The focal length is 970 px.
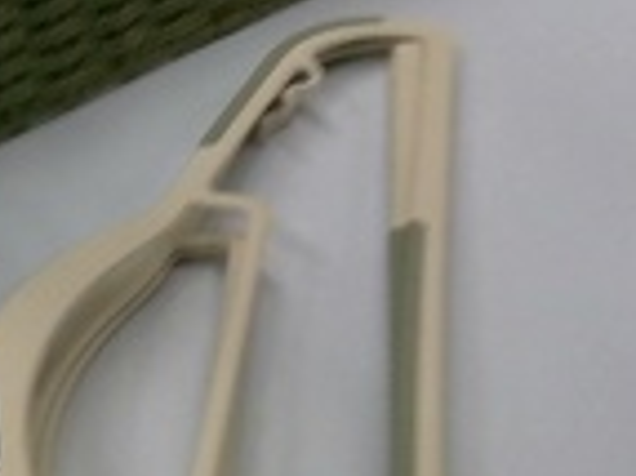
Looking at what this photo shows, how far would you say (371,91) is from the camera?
1.299ft

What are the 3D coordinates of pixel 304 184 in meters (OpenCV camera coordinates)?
(-0.005, -0.019, 0.354)

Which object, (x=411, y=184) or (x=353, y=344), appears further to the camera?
(x=411, y=184)

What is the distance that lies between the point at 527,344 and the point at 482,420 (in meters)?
0.031

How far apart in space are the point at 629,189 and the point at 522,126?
0.170ft

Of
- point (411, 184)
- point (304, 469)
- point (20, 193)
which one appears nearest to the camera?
point (304, 469)

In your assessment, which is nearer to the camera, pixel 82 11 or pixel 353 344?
pixel 353 344

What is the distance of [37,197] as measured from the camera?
0.364 metres

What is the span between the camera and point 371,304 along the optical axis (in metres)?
0.303

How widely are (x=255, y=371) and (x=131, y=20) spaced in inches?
7.34

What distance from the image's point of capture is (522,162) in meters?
0.349

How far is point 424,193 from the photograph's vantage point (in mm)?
334

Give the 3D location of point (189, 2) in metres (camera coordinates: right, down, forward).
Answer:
(-0.056, -0.102, 0.419)

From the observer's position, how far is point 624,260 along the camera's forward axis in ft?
1.005

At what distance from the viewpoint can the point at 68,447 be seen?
0.272 metres

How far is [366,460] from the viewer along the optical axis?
0.259 m

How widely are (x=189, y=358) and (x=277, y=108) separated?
0.128 meters

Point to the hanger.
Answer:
[424,371]
